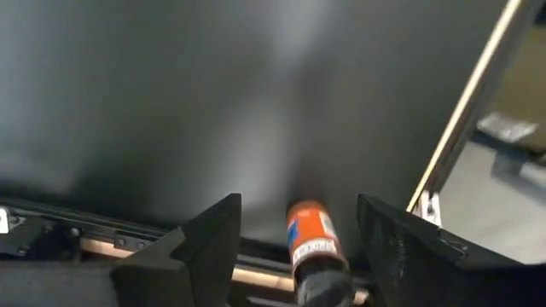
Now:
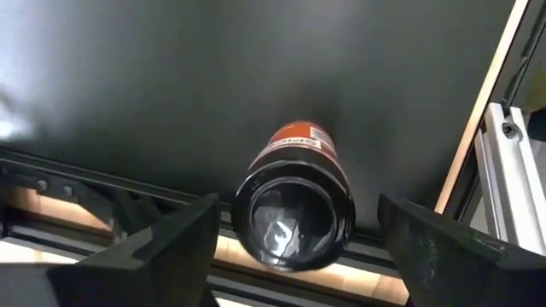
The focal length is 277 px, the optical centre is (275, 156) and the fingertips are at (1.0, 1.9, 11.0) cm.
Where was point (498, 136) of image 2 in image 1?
[424, 214]
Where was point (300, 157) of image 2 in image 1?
[326, 266]
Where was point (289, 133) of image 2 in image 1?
[309, 230]
